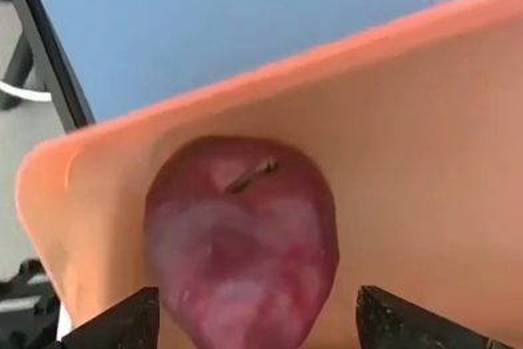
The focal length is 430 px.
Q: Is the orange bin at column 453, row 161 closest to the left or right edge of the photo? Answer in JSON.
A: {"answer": "right"}
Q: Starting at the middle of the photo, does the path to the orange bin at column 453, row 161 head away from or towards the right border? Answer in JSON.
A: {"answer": "towards"}
